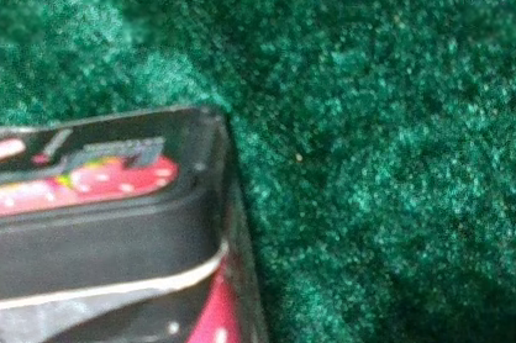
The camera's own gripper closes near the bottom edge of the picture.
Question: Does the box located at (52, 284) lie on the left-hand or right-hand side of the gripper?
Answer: Looks like left.

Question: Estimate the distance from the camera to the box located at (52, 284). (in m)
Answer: That's 0.075 metres.

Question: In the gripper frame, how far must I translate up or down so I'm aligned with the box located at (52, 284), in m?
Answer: Moving 0.032 metres up aligns it.

